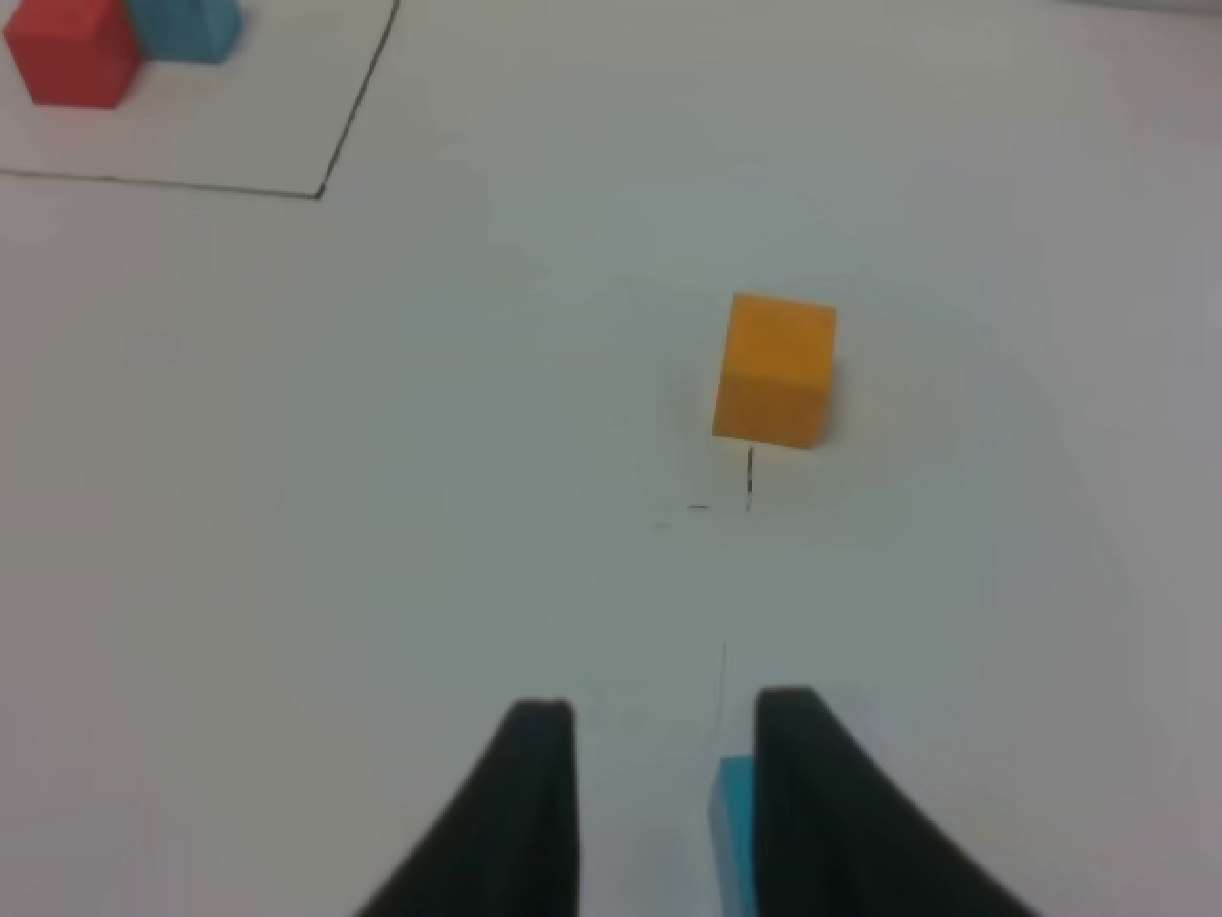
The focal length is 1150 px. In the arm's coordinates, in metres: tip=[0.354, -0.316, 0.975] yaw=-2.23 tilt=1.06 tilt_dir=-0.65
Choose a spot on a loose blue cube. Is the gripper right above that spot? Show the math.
Loose blue cube: pixel (730, 831)
Where the gripper would land: below the image
Gap right in the image ~ 0.027 m
Gap up in the image ~ 0.073 m
Image right, in the arm's axes = (cos(yaw), sin(yaw)) = (cos(-2.23), sin(-2.23)) = (-0.612, -0.790)
Image up, in the arm's axes = (-sin(yaw), cos(yaw)) = (0.790, -0.612)
Move = gap right * image right + gap up * image up = 0.027 * (-0.612, -0.790) + 0.073 * (0.790, -0.612) = (0.041, -0.066) m
Goal = tip + move = (0.354, -0.316) + (0.041, -0.066) = (0.395, -0.382) m
Length of the move = sqrt(0.041**2 + (-0.066)**2) = 0.078 m
Lined up (within 0.02 m)? 0.078 >= 0.02, so no
